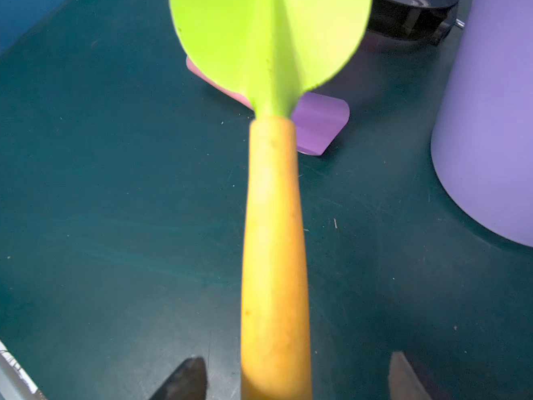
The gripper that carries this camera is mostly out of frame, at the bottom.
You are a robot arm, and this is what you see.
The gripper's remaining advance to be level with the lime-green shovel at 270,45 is 9.3 centimeters.
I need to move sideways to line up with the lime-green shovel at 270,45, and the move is 1.3 centimeters to the left.
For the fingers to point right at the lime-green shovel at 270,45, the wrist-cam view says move up.
